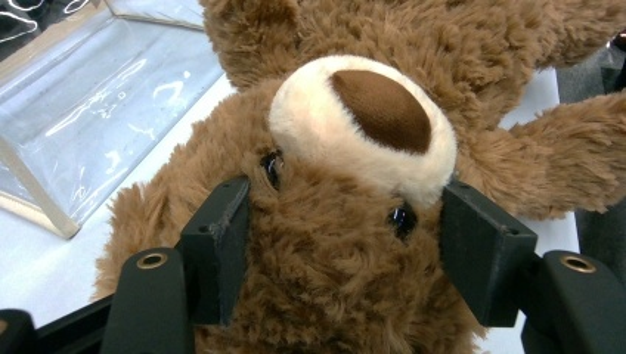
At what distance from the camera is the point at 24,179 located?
0.174 metres

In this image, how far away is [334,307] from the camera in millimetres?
84

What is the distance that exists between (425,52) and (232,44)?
3.80 inches

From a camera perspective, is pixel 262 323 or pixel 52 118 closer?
pixel 262 323

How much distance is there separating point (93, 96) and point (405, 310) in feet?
1.081

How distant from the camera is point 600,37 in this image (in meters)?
0.187

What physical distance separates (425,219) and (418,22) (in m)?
0.113

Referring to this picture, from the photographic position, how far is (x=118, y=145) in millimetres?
256

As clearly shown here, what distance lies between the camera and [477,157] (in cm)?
14.8

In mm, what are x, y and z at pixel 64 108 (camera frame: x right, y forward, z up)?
(-226, 290, 62)

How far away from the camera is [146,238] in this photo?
0.309 ft

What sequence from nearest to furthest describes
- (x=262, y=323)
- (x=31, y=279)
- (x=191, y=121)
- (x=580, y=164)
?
(x=262, y=323), (x=580, y=164), (x=31, y=279), (x=191, y=121)

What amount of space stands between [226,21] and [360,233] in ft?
0.428

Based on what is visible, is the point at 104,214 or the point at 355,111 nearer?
the point at 355,111

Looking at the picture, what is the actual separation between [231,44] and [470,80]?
0.395 ft

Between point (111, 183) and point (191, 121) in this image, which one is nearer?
point (111, 183)

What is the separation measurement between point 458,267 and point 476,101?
10.1 centimetres

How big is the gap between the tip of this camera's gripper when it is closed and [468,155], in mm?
73

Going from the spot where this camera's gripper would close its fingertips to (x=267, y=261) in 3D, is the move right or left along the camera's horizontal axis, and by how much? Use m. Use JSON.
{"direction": "left", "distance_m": 0.023}

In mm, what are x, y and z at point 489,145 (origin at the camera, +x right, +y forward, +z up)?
(85, 151, 15)

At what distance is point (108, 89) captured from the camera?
0.983ft

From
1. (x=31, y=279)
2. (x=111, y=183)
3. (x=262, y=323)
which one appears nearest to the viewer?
(x=262, y=323)

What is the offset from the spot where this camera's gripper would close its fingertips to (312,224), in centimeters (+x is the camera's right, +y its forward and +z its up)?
(-1.1, -2.6, -0.7)

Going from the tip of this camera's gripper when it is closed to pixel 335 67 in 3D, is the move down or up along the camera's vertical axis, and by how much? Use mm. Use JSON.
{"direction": "up", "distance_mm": 43}

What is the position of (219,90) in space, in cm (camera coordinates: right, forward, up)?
(-8.2, 28.5, 7.7)

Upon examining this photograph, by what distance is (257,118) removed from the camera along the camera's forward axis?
10.5cm

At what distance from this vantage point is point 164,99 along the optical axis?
0.284 meters
